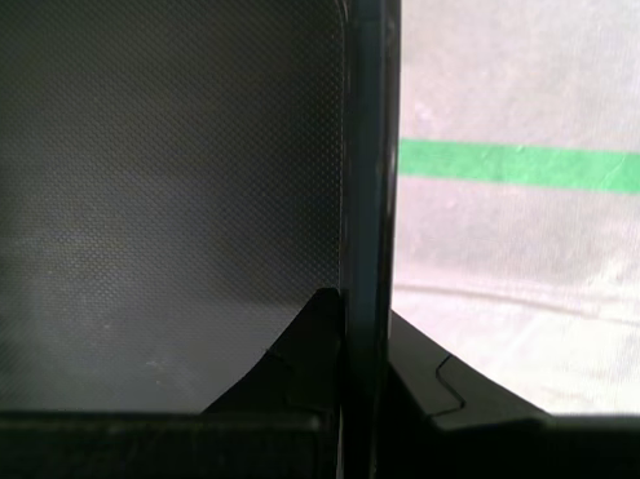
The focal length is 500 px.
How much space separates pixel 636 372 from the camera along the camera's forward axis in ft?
0.815

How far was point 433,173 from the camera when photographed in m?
0.264

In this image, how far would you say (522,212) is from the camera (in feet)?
0.836

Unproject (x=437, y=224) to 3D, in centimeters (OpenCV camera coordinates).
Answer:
(6.2, -0.8, 26.6)

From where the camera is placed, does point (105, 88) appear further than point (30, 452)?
Yes

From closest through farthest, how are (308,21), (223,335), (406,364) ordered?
(406,364) < (308,21) < (223,335)

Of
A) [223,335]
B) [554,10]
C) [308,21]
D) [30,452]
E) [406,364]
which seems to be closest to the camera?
[30,452]

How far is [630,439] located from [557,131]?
0.242 m

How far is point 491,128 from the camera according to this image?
25.5 cm

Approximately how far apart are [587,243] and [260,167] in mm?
189

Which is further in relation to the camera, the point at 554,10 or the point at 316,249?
the point at 554,10

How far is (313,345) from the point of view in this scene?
0.252 feet

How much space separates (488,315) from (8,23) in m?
0.239

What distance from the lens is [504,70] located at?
25.1 cm

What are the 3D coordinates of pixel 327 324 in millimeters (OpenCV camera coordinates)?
(1, 14, 85)

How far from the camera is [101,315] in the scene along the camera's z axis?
0.147m

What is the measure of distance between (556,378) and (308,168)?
0.198 meters

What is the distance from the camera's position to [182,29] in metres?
0.125

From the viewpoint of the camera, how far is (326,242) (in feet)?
0.435

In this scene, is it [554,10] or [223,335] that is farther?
[554,10]

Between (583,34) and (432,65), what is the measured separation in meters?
0.072

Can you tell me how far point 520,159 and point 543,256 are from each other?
5.0 centimetres

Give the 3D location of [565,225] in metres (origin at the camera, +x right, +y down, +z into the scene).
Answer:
(0.121, -0.007, 0.250)
